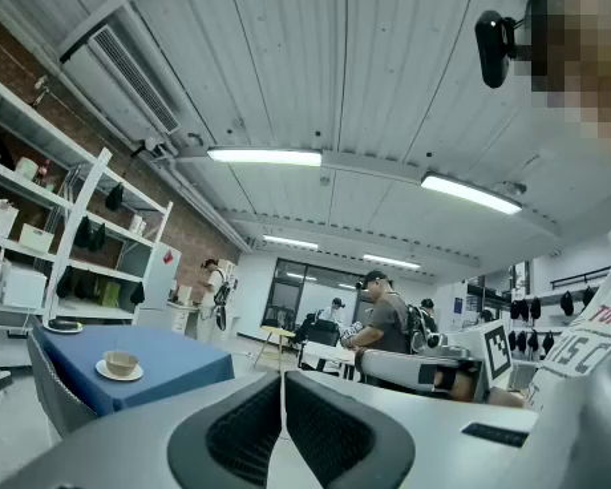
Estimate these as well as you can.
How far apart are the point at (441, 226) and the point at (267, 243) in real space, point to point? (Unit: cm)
approx 421.1 centimeters
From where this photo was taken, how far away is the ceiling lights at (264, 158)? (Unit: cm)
I'd estimate 193.9 centimeters.
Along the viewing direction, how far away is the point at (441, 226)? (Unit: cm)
Estimated at 304.1 centimeters.
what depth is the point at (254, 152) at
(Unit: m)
I'd say 1.863 meters.
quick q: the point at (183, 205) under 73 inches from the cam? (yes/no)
no
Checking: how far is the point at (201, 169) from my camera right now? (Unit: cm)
It's roughly 289.6 centimeters from the lens.
